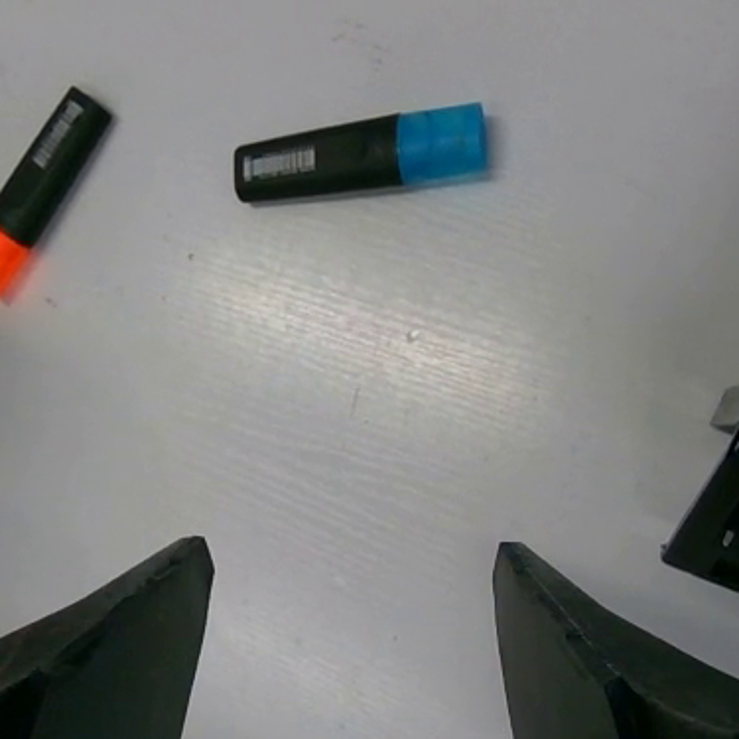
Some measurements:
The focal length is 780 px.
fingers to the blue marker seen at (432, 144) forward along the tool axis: 19.9 cm
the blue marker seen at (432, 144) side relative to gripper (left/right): right
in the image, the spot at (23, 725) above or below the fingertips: below
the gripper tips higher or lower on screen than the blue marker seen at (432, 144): lower
